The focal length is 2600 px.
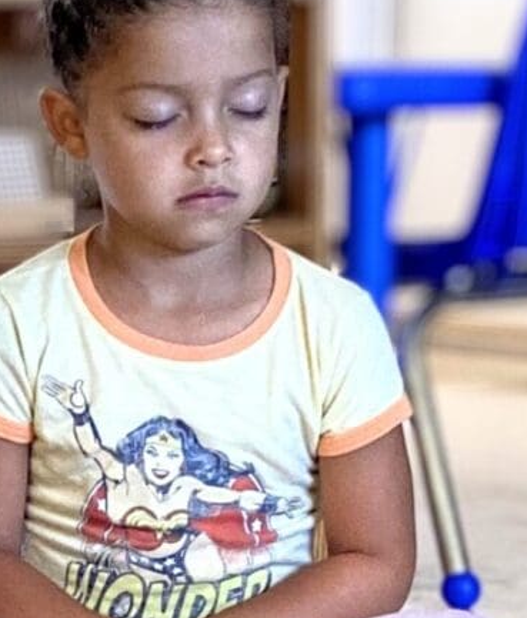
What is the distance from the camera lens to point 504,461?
3721mm

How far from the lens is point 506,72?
2905mm

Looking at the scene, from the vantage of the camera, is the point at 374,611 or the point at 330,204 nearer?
the point at 374,611

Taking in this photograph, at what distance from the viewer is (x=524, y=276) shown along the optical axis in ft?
9.38

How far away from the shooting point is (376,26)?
225 inches

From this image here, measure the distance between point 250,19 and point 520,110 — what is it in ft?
3.48

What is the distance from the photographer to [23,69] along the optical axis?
4.05 metres

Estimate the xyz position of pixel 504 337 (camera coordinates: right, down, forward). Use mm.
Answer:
(471, 56, 5106)

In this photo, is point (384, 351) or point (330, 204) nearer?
point (384, 351)

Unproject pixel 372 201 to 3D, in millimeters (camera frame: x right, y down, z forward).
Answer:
(119, -117, 2853)

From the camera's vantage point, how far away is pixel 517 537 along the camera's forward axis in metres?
3.08

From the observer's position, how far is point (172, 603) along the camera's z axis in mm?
1897

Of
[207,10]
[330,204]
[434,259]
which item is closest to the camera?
[207,10]

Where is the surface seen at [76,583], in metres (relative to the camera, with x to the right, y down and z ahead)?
(-0.14, 0.20, 1.90)

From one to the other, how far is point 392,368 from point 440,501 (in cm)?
73

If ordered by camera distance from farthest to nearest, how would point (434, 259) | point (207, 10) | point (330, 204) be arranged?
point (330, 204), point (434, 259), point (207, 10)

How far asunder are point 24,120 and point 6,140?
436 mm

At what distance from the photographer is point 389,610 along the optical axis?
1.91 metres

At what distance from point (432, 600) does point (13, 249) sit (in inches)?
43.4

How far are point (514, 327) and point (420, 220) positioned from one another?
26.6 inches

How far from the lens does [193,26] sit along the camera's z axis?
1820 mm

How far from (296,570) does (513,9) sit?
3.59 metres

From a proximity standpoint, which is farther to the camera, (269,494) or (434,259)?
(434,259)
